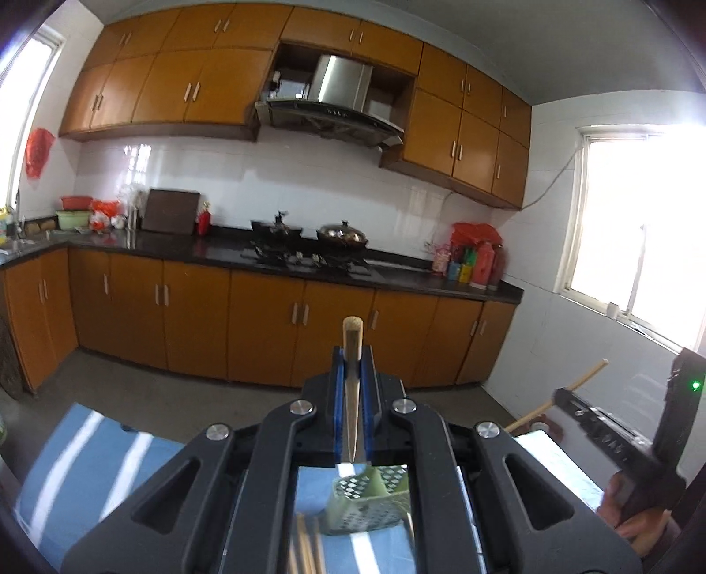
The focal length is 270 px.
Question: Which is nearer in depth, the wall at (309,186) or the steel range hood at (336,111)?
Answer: I'd say the steel range hood.

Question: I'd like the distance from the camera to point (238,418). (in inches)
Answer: About 47 inches.

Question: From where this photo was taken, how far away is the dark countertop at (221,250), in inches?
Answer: 53 inches from the camera.

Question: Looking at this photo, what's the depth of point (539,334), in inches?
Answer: Roughly 59 inches from the viewpoint.

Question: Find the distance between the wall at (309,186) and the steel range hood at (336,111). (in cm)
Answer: That's roughly 59 centimeters.

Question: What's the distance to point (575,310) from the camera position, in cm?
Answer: About 125 centimeters from the camera.

